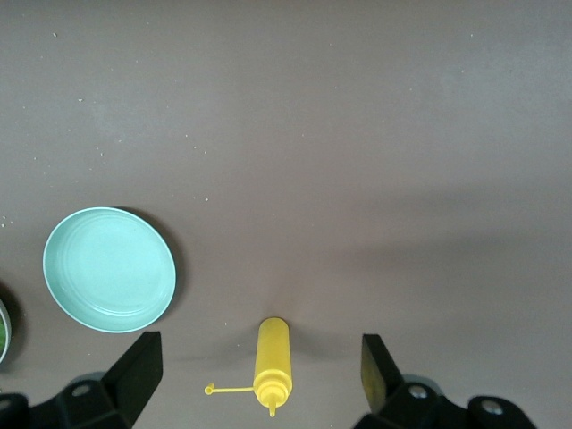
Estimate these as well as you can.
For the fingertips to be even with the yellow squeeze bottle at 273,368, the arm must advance 242mm.
